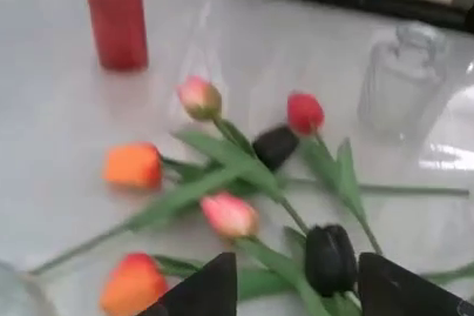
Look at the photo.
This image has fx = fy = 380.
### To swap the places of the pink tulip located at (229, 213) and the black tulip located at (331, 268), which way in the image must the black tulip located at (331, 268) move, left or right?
Left.

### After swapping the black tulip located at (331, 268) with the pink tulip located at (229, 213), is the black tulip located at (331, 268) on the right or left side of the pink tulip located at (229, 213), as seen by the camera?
Left.

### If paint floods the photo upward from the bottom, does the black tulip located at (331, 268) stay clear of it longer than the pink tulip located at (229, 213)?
No.

